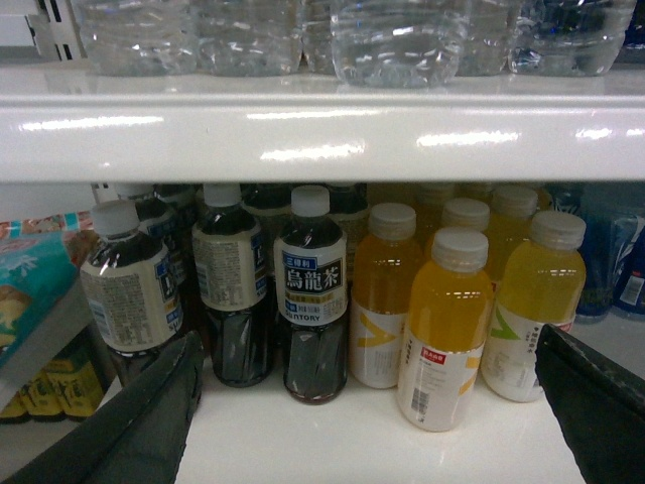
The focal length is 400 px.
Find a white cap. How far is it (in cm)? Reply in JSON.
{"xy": [460, 247], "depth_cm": 29.4}
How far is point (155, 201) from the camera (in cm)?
37.6
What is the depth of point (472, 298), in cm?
30.0
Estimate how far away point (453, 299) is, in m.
0.30
